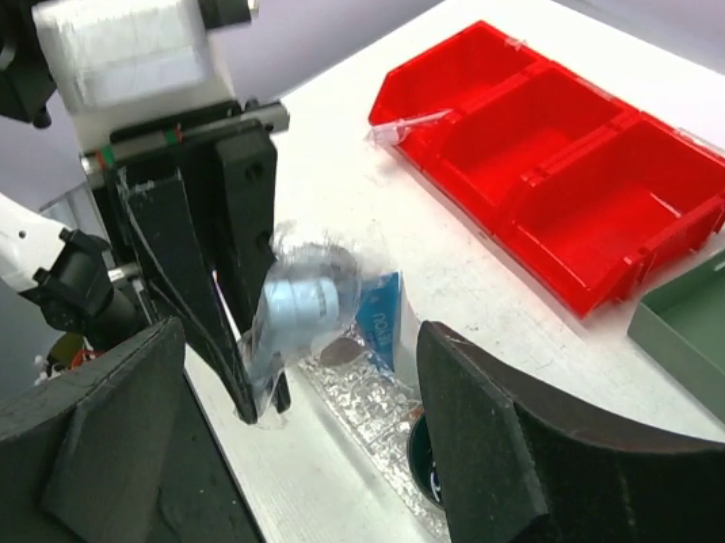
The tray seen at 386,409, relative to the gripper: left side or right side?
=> right
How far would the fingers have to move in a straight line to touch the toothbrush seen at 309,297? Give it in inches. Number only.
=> 0.4
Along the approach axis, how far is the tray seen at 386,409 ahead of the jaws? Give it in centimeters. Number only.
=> 13.4
